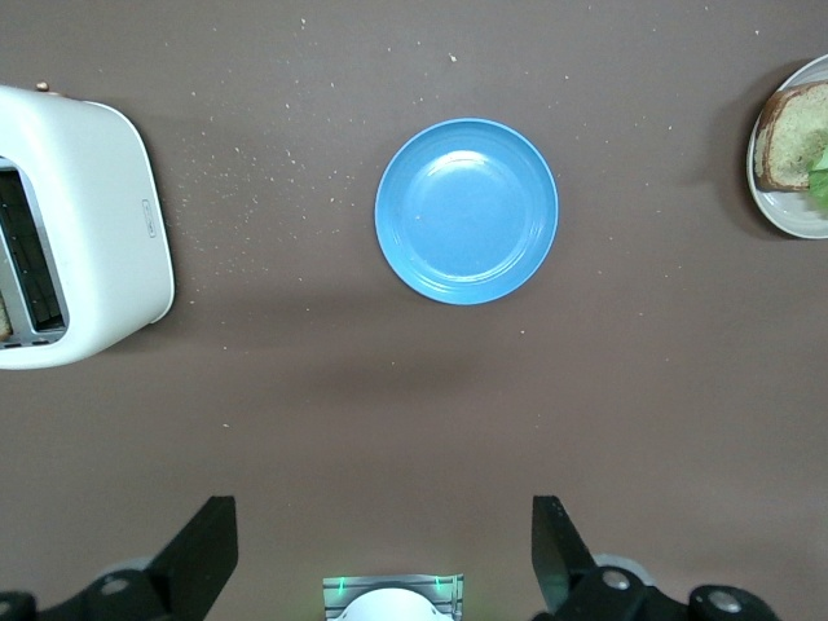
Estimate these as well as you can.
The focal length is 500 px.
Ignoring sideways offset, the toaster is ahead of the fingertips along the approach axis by 9.5 in.
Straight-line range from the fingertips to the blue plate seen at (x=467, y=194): 17.2 in.
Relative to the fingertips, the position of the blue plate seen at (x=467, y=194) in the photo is higher.
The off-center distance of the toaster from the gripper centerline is 10.1 in left.
